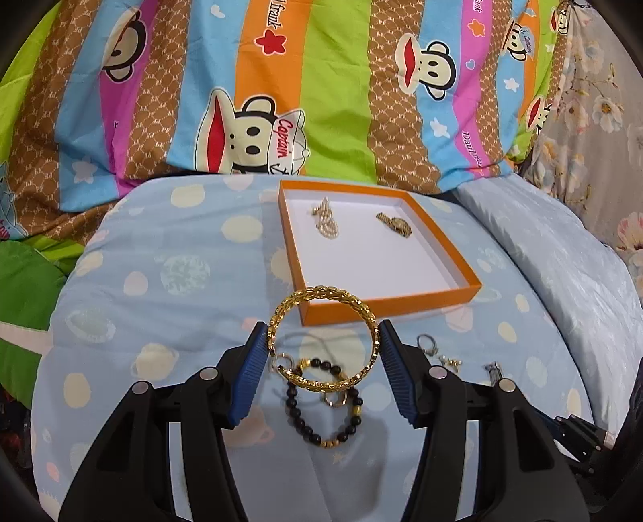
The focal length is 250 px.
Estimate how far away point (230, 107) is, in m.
0.345
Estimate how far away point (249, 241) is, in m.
0.266
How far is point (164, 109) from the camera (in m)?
0.349
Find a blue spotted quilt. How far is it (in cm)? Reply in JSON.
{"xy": [168, 281], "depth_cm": 20.5}
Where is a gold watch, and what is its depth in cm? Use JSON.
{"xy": [396, 225], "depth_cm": 33.2}
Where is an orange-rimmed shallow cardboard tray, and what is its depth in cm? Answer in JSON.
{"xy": [385, 307], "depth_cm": 21.0}
